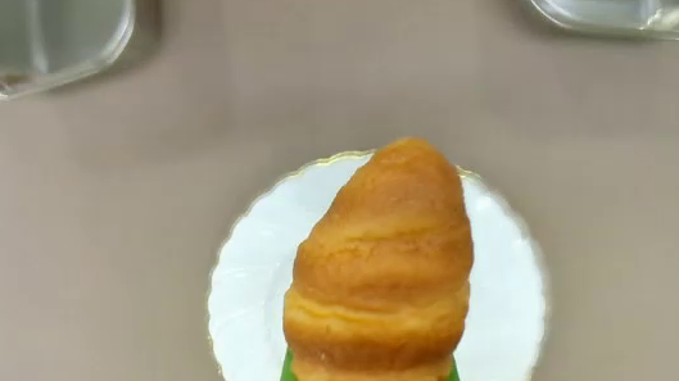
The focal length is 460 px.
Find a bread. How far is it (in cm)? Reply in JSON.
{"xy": [376, 300], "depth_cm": 10.7}
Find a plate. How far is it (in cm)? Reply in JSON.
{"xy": [498, 349], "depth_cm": 29.3}
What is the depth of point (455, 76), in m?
0.262
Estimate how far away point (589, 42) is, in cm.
24.9
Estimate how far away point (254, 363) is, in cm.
30.7
